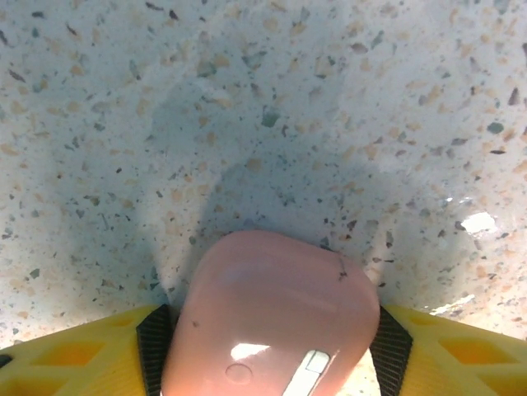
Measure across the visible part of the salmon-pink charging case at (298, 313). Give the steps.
Physical span ≈ 4.8 cm
Opposite edges: (180, 313), (380, 313)
Span in the image = 380 - 180 = 200 px
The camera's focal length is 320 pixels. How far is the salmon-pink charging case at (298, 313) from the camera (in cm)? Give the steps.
Distance = focal length × physical span / span in the image = 320 × 4.8 / 200 = 7.7 cm
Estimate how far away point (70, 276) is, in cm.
9.0
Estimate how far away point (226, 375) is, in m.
0.075
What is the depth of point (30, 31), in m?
0.067
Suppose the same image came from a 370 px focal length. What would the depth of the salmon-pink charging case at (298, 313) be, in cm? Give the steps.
Distance = focal length × physical span / span in the image = 370 × 4.8 / 200 = 8.9 cm
